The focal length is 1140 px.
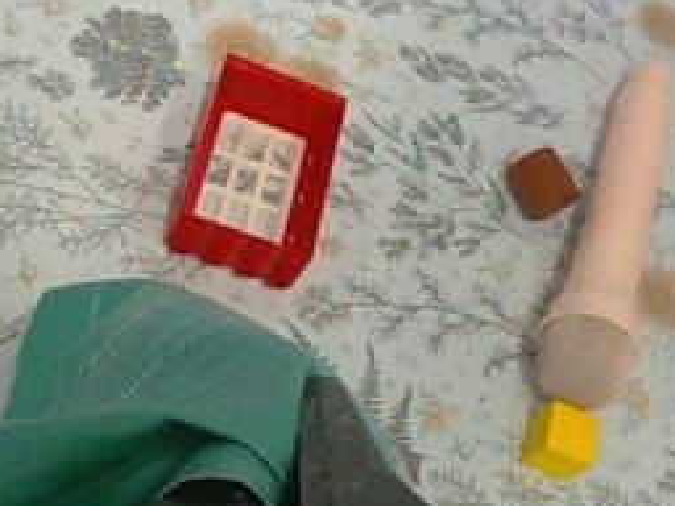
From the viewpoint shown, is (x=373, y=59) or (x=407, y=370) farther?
(x=373, y=59)

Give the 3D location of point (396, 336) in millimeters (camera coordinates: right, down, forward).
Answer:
(28, 40, 554)

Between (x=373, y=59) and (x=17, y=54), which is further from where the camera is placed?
(x=373, y=59)

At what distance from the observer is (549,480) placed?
54.7cm

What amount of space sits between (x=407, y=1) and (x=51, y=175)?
246 millimetres

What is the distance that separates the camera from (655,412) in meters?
0.59

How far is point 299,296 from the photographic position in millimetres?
544

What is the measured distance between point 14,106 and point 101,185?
5.7 centimetres

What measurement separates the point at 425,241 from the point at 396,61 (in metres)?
0.11

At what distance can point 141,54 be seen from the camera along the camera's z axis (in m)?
0.58

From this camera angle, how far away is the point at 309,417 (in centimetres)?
12.8

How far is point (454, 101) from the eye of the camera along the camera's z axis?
0.64m

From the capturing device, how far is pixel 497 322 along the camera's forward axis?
0.58 meters

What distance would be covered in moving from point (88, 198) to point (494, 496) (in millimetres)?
234

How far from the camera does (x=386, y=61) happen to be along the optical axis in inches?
24.98

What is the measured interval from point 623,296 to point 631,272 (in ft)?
0.07

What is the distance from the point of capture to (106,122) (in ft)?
1.81

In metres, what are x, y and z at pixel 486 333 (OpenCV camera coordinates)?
(0.074, 0.040, 0.573)

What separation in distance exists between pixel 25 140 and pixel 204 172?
0.09 m

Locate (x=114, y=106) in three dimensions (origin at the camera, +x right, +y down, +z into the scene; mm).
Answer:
(-110, -72, 557)
